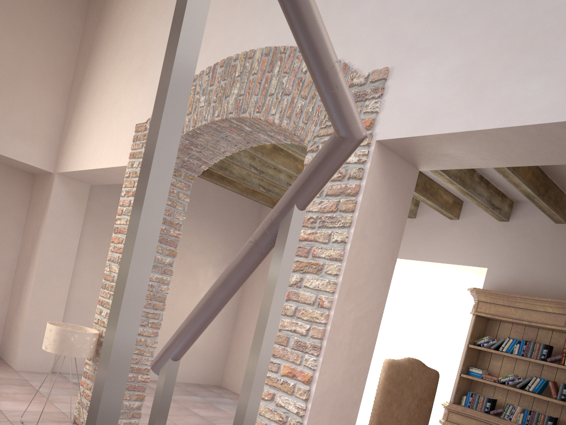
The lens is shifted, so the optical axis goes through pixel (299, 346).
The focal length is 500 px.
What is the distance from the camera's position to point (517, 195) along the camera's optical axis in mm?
4644

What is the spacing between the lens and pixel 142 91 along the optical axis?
419 centimetres

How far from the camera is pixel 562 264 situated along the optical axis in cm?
446

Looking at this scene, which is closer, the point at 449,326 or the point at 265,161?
the point at 265,161

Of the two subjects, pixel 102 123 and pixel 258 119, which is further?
pixel 102 123

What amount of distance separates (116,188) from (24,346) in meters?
2.14

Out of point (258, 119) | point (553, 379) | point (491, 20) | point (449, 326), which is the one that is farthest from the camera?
point (449, 326)

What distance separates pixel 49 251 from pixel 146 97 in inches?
93.0

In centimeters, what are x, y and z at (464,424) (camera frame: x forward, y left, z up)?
(461, -151, -72)

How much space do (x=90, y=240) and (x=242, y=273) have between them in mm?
5602

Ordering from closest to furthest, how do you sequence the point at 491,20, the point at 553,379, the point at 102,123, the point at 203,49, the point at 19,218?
the point at 491,20 → the point at 203,49 → the point at 553,379 → the point at 102,123 → the point at 19,218

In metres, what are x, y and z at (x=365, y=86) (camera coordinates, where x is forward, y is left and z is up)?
(2.42, -0.32, 1.26)

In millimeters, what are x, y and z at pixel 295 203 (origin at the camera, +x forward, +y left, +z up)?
(928, 7, 264)

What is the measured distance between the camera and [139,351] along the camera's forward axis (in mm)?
4161

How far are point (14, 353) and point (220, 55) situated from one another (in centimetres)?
415

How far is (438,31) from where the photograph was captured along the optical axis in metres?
2.17

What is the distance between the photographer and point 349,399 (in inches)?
103

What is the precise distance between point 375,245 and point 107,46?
4.07 m

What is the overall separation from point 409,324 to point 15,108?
650 centimetres

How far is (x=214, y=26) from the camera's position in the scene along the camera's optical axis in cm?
350

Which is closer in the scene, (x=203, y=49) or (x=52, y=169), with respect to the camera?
(x=203, y=49)

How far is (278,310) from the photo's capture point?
955mm

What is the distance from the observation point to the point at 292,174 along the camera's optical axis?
5032mm
